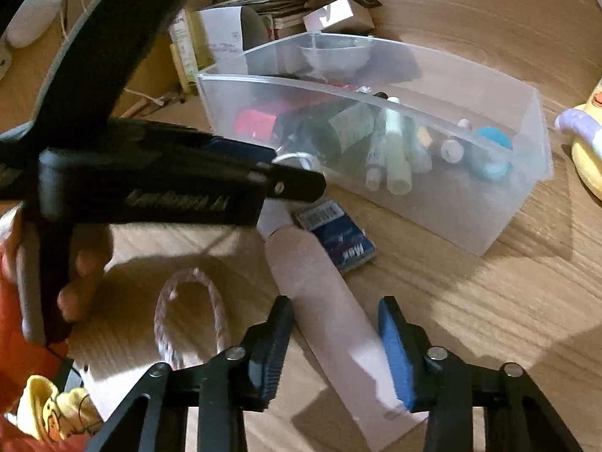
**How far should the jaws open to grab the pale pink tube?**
The span of the pale pink tube from edge to edge is 2.9cm.

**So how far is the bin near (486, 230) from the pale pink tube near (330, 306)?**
The real-world distance between the bin and the pale pink tube is approximately 9.3cm.

